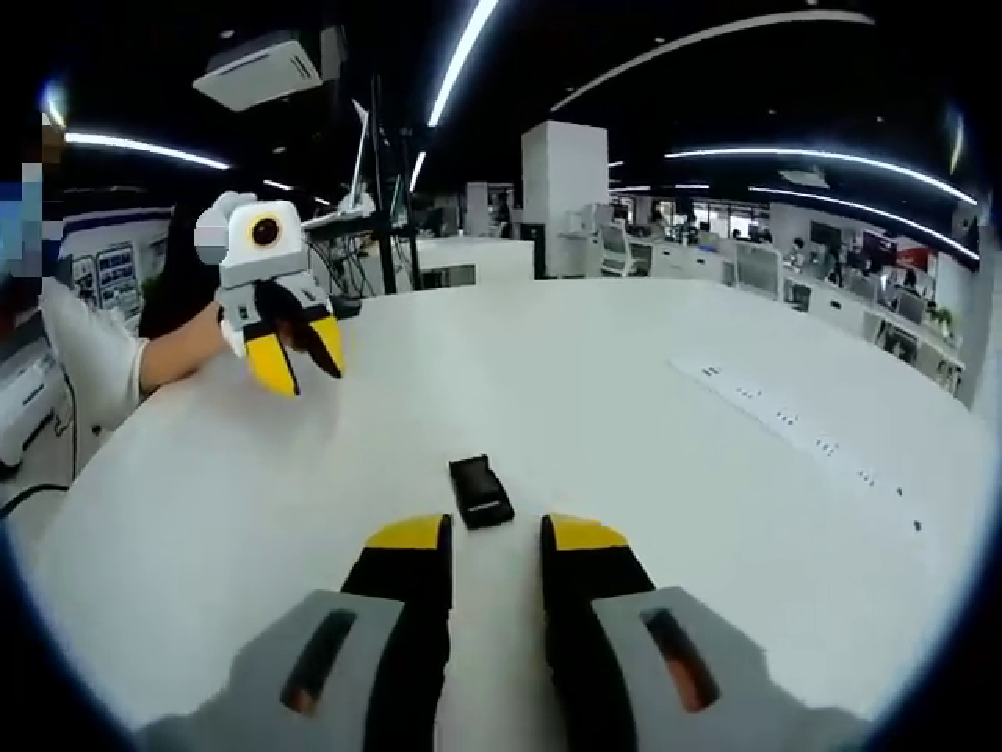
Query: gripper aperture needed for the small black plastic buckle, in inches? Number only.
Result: 0.8
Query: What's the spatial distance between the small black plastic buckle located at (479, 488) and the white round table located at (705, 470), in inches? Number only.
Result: 5.0
